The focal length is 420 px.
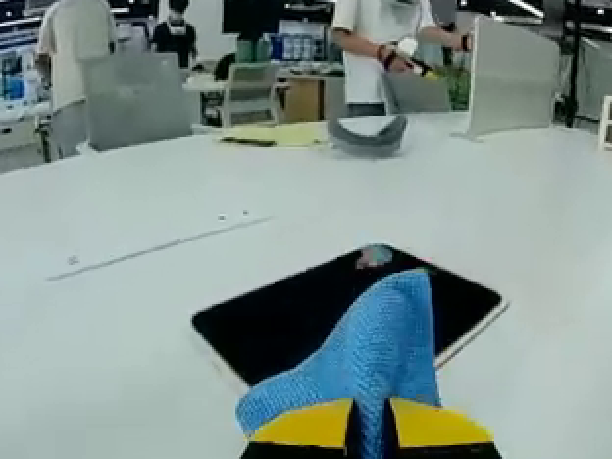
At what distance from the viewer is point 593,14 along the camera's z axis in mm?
4646

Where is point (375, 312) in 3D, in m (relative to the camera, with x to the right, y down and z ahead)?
(0.024, 0.029, 0.141)

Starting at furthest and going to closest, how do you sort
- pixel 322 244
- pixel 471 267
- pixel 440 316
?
pixel 322 244 → pixel 471 267 → pixel 440 316

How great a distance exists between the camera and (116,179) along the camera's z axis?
696mm

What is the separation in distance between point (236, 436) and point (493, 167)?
744 millimetres

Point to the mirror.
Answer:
[299,312]

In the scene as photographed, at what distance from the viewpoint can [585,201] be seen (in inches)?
23.42

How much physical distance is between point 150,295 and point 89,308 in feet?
0.196

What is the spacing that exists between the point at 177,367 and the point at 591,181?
2.759 feet

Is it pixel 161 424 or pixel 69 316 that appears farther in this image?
pixel 69 316

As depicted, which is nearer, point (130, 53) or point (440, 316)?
point (440, 316)

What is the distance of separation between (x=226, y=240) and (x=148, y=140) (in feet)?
4.268

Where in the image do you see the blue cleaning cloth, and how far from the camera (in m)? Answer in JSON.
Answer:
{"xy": [357, 371], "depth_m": 0.122}

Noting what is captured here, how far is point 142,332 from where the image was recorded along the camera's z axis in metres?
0.306

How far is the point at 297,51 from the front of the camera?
5.780 metres

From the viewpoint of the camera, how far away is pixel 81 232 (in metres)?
0.480

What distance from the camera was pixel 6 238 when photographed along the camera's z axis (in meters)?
0.459

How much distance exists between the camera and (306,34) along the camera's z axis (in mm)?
5763

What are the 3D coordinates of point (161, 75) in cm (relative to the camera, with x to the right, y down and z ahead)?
(-62.4, -63.7, 159.3)
